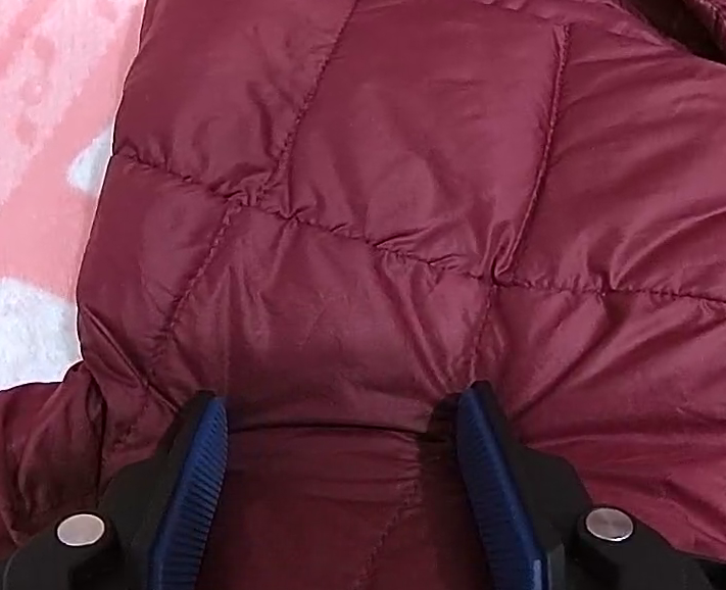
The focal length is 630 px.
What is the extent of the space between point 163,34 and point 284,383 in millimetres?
95

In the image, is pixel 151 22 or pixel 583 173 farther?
pixel 151 22

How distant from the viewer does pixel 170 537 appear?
0.254 ft

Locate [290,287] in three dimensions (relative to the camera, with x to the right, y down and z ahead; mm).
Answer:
(-14, -1, 123)

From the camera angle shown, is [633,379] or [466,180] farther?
[466,180]

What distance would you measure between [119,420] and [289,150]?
0.221 ft

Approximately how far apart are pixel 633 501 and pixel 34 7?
0.243 metres

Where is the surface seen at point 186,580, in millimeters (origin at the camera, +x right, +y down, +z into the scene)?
(-24, 40, 80)

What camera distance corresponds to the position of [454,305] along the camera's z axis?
0.405 feet

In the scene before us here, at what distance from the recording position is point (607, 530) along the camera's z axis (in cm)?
7.4

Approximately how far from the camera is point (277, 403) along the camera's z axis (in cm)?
11.7

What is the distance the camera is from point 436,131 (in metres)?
0.138

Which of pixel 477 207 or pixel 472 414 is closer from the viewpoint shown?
pixel 472 414

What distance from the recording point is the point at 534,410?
0.379 feet

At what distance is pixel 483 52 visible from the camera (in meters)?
0.150

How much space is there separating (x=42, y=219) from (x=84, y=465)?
0.082 meters

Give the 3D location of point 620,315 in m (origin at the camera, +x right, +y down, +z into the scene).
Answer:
(0.051, 0.005, 0.119)

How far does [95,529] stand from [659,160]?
13.5cm

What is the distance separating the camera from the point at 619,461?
4.28 inches

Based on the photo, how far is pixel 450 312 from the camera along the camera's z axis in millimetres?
123

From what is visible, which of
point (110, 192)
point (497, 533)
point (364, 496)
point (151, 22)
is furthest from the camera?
point (151, 22)

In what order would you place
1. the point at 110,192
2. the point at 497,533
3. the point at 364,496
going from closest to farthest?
the point at 497,533 < the point at 364,496 < the point at 110,192

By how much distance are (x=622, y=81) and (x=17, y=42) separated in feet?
0.655
